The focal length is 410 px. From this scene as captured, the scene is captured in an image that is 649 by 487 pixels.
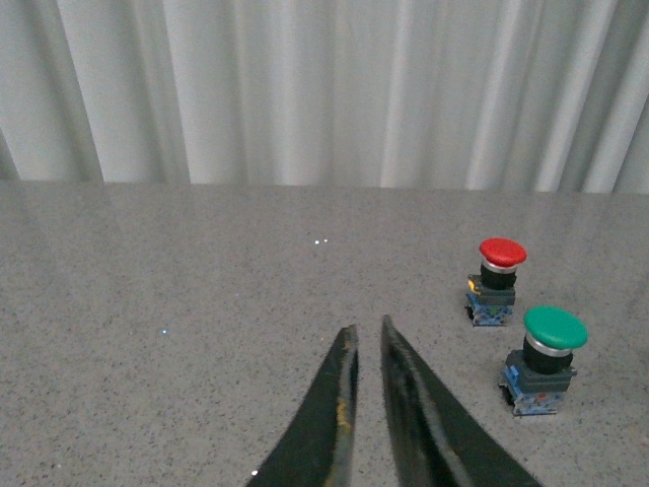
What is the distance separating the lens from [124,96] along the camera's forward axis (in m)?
0.624

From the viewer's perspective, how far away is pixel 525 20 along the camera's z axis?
0.547 meters

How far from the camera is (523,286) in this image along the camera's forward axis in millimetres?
426

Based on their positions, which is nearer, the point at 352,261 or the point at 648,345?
the point at 648,345

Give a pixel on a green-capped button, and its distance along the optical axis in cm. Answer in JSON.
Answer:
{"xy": [547, 359], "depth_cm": 26.0}

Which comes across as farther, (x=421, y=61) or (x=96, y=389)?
(x=421, y=61)

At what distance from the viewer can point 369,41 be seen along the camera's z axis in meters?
0.573

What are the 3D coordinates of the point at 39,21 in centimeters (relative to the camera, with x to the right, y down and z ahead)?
(-41.6, -33.2, 58.6)

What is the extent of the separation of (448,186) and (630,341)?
1.220 ft

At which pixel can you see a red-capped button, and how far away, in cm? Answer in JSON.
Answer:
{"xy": [497, 283], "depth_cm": 34.8}

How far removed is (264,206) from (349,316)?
11.11 inches

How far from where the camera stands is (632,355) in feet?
1.110

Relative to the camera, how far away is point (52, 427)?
0.276 metres

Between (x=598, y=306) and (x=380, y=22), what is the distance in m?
0.451

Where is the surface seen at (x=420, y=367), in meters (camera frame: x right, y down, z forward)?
(0.019, 0.023, 0.080)

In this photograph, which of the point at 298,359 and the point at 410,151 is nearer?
the point at 298,359

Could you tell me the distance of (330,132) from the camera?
2.087 feet

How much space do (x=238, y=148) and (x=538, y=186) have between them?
1.627ft

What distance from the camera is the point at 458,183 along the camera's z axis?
2.185 ft
